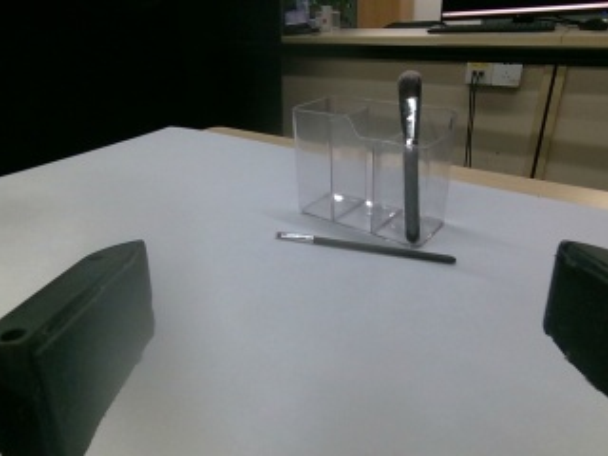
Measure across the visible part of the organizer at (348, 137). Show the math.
Physical size ≈ 13.0 cm
Edge pixels: (297, 162), (448, 179)
Apparent size = √((448 − 297)² + (179 − 162)²) = 152 px
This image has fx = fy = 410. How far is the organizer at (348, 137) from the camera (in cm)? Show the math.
Distance = focal length × physical size / apparent size = 410 × 13.0 / 152 = 35.1 cm
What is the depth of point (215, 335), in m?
0.256
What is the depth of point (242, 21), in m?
1.390
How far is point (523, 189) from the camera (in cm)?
47.8
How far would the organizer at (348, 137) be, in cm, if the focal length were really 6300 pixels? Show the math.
Distance = focal length × physical size / apparent size = 6300 × 13.0 / 152 = 538.8 cm
